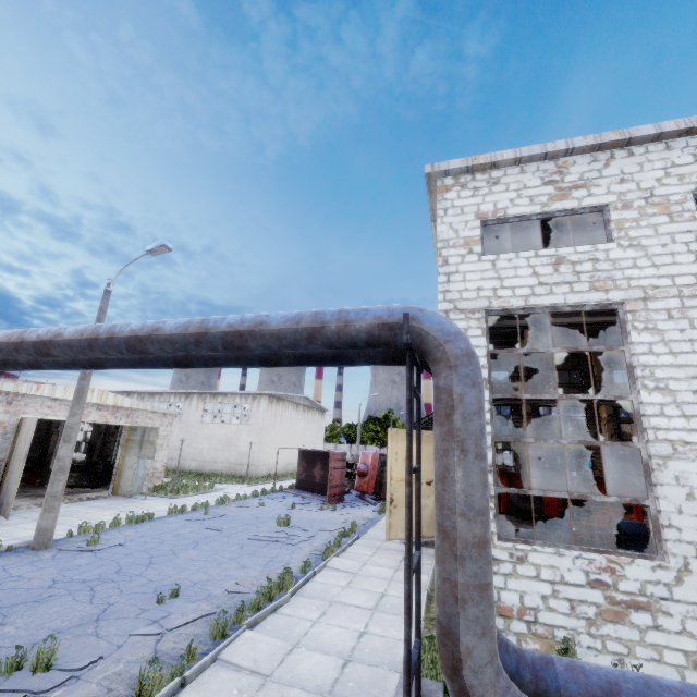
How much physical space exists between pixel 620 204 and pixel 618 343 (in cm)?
1786

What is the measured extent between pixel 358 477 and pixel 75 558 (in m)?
17.1

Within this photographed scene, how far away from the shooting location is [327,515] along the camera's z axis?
59.1 ft

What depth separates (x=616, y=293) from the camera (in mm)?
7781

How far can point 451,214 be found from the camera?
9.52 meters

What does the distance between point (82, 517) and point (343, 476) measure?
13634 mm

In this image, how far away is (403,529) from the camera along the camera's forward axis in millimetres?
12469

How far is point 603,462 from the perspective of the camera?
2202cm

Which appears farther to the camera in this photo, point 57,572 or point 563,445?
point 563,445

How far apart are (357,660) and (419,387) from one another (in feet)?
16.1

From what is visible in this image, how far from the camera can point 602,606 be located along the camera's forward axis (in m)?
6.43

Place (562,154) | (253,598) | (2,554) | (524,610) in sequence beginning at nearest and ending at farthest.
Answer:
(524,610), (253,598), (562,154), (2,554)

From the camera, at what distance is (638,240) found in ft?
26.1

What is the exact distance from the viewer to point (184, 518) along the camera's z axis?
15.5 metres

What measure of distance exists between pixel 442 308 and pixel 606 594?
6.51 meters

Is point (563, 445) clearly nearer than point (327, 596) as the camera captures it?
No

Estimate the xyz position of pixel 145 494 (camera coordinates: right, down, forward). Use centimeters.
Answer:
(-1099, 793, 1886)

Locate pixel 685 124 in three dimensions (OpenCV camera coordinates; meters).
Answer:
(7.81, -5.19, 8.08)

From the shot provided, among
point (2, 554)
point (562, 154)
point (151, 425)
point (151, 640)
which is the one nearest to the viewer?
point (151, 640)

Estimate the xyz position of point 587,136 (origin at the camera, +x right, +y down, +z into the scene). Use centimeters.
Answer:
(600, -532, 875)

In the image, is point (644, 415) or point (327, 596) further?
point (327, 596)

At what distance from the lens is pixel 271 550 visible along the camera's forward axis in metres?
11.7

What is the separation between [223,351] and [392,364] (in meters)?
2.62
